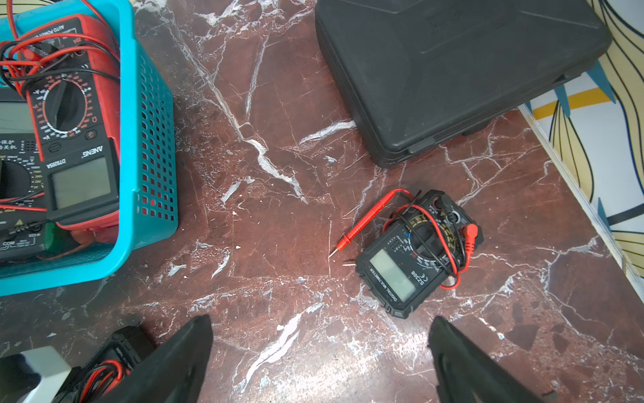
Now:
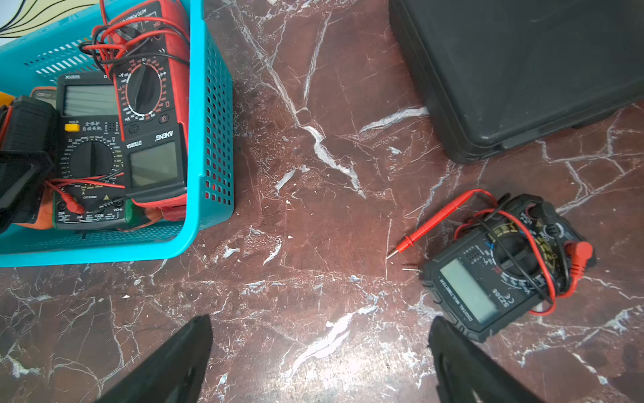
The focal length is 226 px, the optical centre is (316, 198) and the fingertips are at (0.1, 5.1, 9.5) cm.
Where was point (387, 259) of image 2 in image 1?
[329, 257]
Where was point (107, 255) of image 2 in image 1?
[23, 283]
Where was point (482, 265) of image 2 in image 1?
[402, 252]
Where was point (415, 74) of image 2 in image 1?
[342, 92]
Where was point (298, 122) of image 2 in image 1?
[241, 136]
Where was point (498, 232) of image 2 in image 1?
[413, 223]
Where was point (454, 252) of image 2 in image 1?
[380, 243]
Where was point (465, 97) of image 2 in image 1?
[377, 112]
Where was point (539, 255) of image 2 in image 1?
[443, 239]
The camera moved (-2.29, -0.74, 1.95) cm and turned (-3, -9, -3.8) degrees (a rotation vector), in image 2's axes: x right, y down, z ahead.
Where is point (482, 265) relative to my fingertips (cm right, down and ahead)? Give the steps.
In image 1: (402, 252)
Lens distortion: small
Corrected for the turn = (402, 252) rotated by (3, 9, 3.8) degrees = (440, 250)
Shift in x = 440 - 482 = -42 px
Pixels from centre = 440 - 316 = 124 px
Depth = (focal length * move right - pixels from centre * move ahead) / shift = (226 * (-2.29) - 124 * 1.95) / (-42) = (-517.54 - 241.8) / (-42) = -759.34 / (-42) = 18.1 cm
Right of the camera ≈ 13.3 cm
Down from the camera ≈ 5.0 cm
From the fingertips = (right, down, depth) - fingertips = (13.3, 5.0, 18.1) - (0.1, 5.1, 9.5) = (13.2, -0.1, 8.6) cm
Between the fingers? no
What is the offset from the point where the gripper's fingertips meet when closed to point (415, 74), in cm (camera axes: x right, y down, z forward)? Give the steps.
In image 1: (342, 92)
Lens distortion: small
Corrected for the turn = (342, 92) rotated by (3, 9, 3.8) degrees = (388, 77)
Shift in x = 388 - 415 = -27 px
Pixels from centre = 388 - 316 = 72 px
Depth = (focal length * move right - pixels from centre * move ahead) / shift = (226 * (-2.29) - 72 * 1.95) / (-27) = (-517.54 - 140.4) / (-27) = -657.94 / (-27) = 24.4 cm
Right of the camera ≈ 10.7 cm
Down from the camera ≈ -12.5 cm
From the fingertips = (right, down, depth) - fingertips = (10.7, -12.5, 24.4) - (0.1, 5.1, 9.5) = (10.6, -17.6, 14.9) cm
Between the fingers? no
